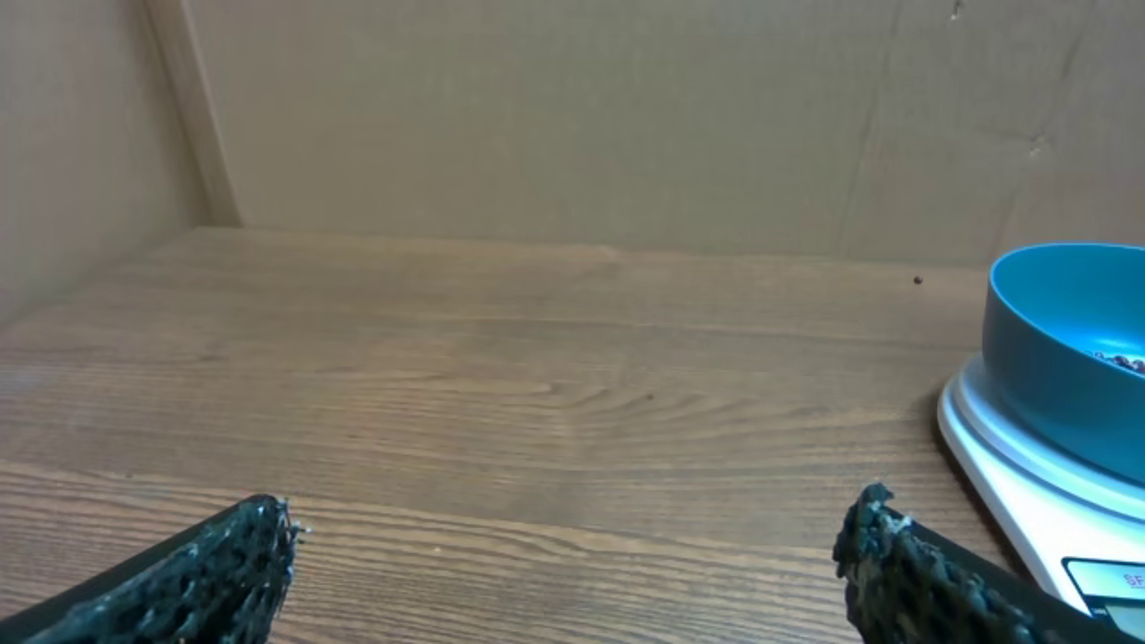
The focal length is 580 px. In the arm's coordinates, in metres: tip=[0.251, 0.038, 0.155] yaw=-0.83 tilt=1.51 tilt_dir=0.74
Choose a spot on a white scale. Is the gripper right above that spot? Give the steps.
White scale: at (1067, 510)
Where the gripper would land: below the picture
Gap right in the picture ≈ 0.240 m
Gap up in the picture ≈ 0.131 m
Picture right, in the arm's axes = (cos(yaw), sin(yaw)) = (cos(-0.83), sin(-0.83)) = (0.675, -0.738)
Picture up, in the arm's axes = (-sin(yaw), cos(yaw)) = (0.738, 0.675)
Move = gap right × picture right + gap up × picture up = 0.240 × (0.675, -0.738) + 0.131 × (0.738, 0.675) = (0.259, -0.089) m
Target = tip + move = (0.251, 0.038) + (0.259, -0.089) = (0.510, -0.051) m
Distance to move = √(0.259² + (-0.089)²) = 0.274 m
Lined up (within 0.02 m)? 0.274 ≥ 0.02, so no
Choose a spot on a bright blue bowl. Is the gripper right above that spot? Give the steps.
Bright blue bowl: at (1067, 287)
Where the gripper would land: below the picture
Gap right in the picture ≈ 0.309 m
Gap up in the picture ≈ 0.256 m
Picture right, in the arm's axes = (cos(yaw), sin(yaw)) = (cos(-0.83), sin(-0.83)) = (0.675, -0.738)
Picture up, in the arm's axes = (-sin(yaw), cos(yaw)) = (0.738, 0.675)
Move = gap right × picture right + gap up × picture up = 0.309 × (0.675, -0.738) + 0.256 × (0.738, 0.675) = (0.398, -0.055) m
Target = tip + move = (0.251, 0.038) + (0.398, -0.055) = (0.649, -0.017) m
Distance to move = √(0.398² + (-0.055)²) = 0.402 m
Lined up (within 0.02 m)? 0.402 ≥ 0.02, so no
